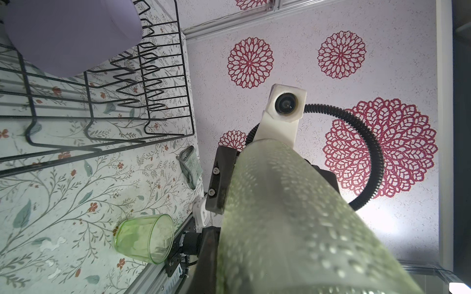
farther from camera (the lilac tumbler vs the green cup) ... the green cup
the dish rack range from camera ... 15 inches
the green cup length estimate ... 4 inches
